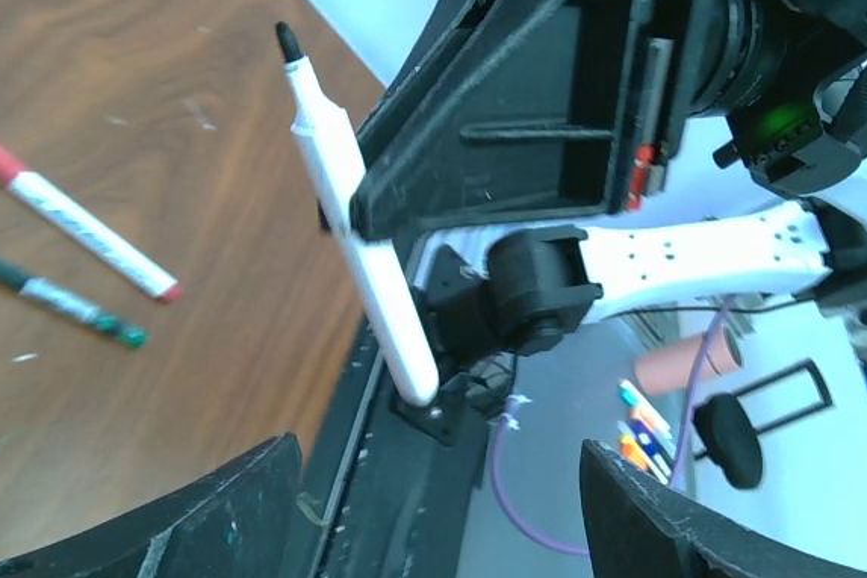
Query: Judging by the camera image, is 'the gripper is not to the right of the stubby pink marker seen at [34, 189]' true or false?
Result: false
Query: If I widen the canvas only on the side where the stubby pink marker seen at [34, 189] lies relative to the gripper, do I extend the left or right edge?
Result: left
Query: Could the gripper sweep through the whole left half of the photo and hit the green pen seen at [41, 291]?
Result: yes
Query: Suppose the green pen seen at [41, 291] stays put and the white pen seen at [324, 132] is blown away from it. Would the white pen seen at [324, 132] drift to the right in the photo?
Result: yes
